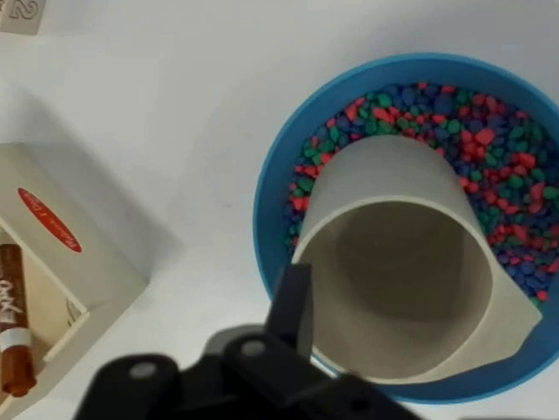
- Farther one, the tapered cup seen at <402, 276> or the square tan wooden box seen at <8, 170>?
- It would be the square tan wooden box.
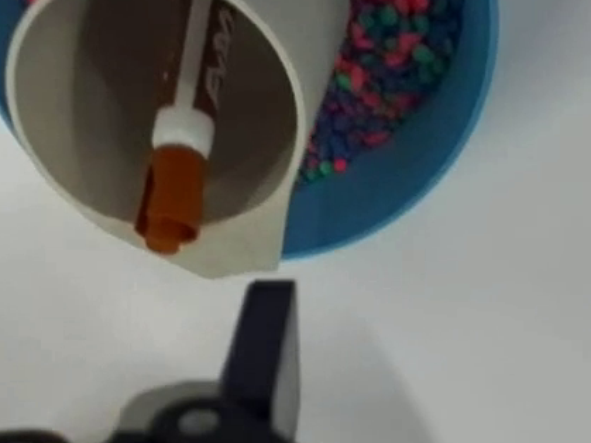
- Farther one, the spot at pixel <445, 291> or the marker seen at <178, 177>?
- It would be the spot at pixel <445, 291>.
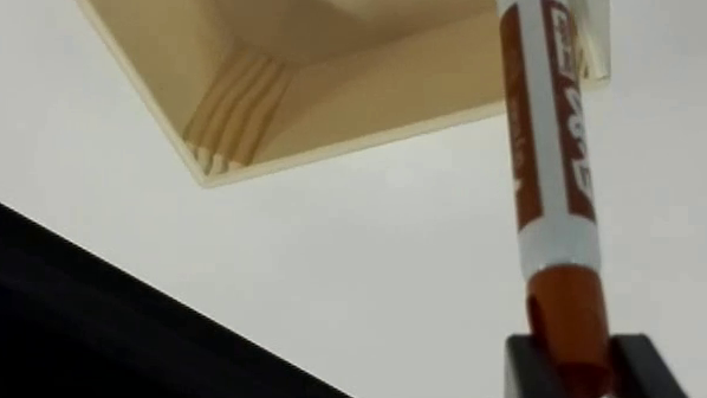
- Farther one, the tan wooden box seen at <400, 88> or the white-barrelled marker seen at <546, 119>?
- It would be the tan wooden box.
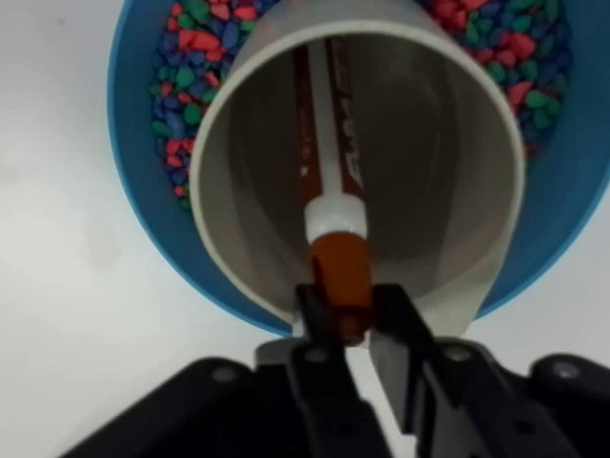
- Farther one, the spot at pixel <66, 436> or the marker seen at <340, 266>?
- It would be the spot at pixel <66, 436>.
